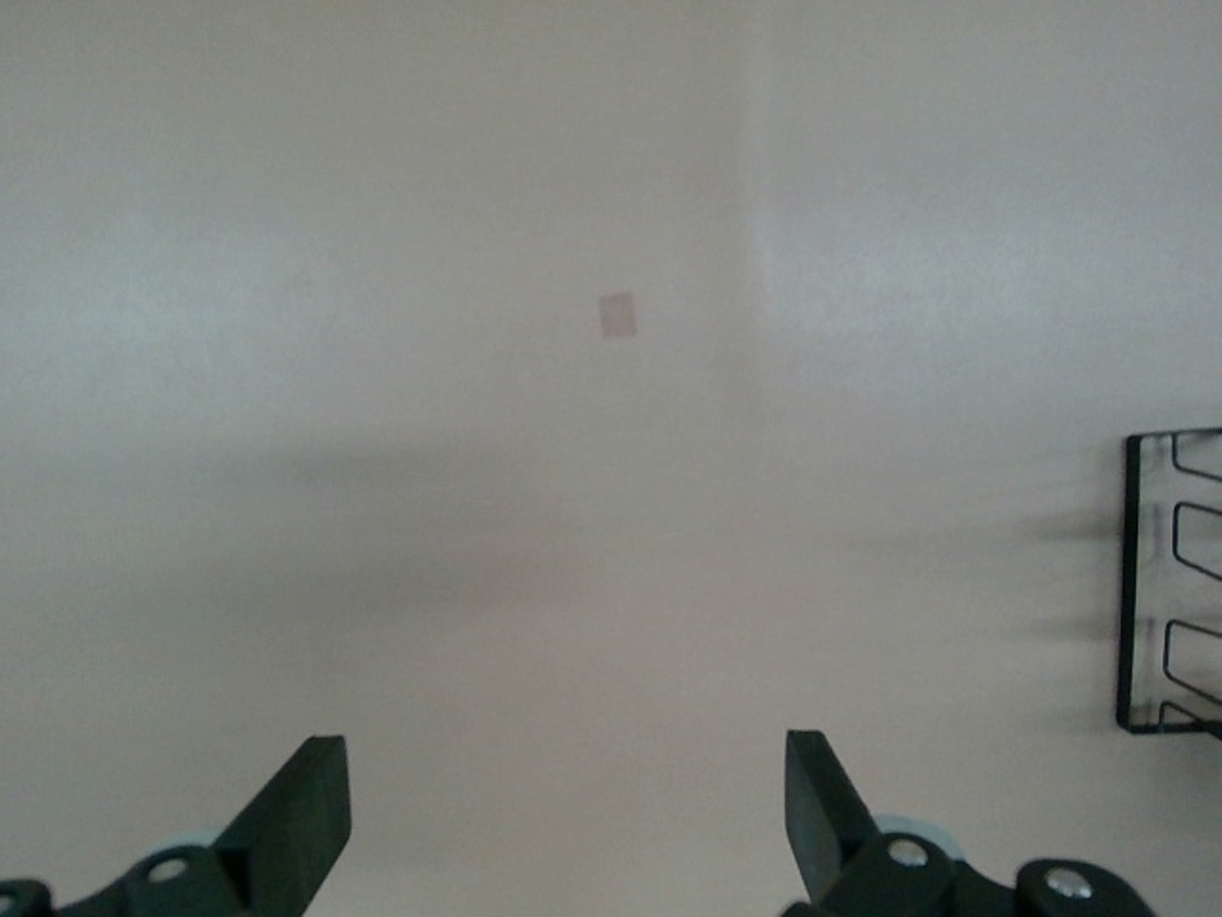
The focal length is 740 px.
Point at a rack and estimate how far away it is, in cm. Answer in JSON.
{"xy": [1146, 574], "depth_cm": 53.9}
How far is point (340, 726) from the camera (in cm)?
56.6
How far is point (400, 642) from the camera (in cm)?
55.6
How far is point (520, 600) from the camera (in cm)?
54.9
